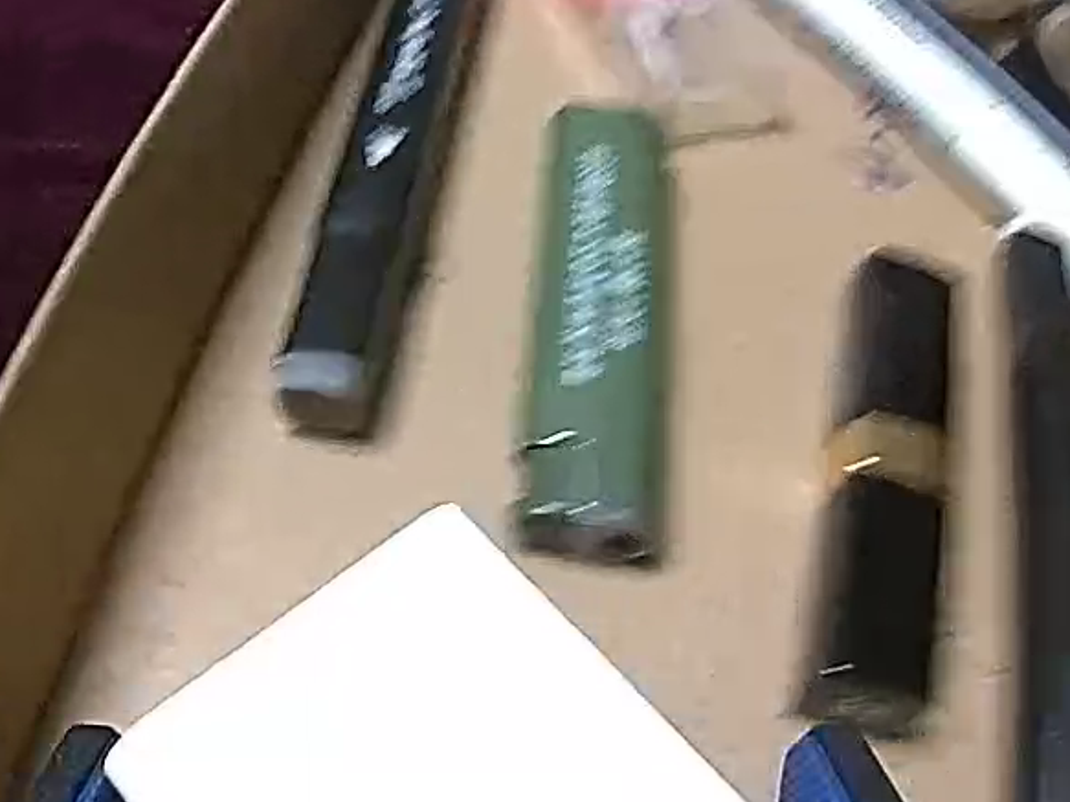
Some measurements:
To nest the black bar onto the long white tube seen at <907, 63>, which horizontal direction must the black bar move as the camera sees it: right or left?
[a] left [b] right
b

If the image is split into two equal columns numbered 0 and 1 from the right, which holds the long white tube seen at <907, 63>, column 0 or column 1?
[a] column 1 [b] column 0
b

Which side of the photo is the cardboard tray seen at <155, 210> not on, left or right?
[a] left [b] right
b

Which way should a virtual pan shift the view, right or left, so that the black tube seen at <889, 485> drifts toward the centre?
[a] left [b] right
b

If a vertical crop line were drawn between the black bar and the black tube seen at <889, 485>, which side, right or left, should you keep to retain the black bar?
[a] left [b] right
a

